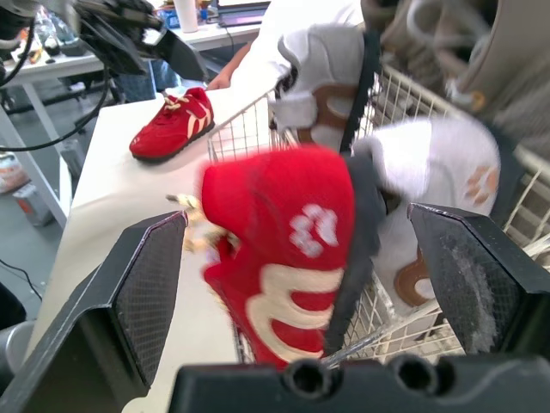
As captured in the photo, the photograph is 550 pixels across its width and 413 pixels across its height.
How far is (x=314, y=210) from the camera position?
112 millimetres

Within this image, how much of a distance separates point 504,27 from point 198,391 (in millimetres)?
159

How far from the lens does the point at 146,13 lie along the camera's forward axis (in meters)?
0.286

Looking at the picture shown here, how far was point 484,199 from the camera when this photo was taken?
143mm

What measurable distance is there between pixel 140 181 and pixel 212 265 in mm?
383

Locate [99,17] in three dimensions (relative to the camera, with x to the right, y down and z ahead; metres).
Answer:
(-0.139, -0.149, 0.263)

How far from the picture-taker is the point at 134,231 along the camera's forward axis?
0.260ft

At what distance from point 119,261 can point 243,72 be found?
106.0cm

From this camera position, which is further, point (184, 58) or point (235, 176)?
point (184, 58)

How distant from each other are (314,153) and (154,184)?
0.407m

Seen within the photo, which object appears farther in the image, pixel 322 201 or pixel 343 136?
pixel 343 136

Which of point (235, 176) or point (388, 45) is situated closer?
point (235, 176)

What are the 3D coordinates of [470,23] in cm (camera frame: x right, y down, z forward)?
(8.9, -8.2, 14.8)

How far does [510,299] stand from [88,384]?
0.258 ft

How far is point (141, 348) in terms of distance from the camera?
69 millimetres

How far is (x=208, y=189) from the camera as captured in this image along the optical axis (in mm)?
124

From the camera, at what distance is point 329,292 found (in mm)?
130

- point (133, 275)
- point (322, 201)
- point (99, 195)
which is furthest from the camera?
point (99, 195)

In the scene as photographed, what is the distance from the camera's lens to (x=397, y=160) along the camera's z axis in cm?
13.5

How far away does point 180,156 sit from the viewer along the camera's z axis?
1.739 ft

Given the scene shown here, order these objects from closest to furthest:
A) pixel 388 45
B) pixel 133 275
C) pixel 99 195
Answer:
pixel 133 275 < pixel 388 45 < pixel 99 195

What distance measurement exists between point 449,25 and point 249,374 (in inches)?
7.19

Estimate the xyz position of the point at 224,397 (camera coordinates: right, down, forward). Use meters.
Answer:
(-0.006, 0.025, 0.044)
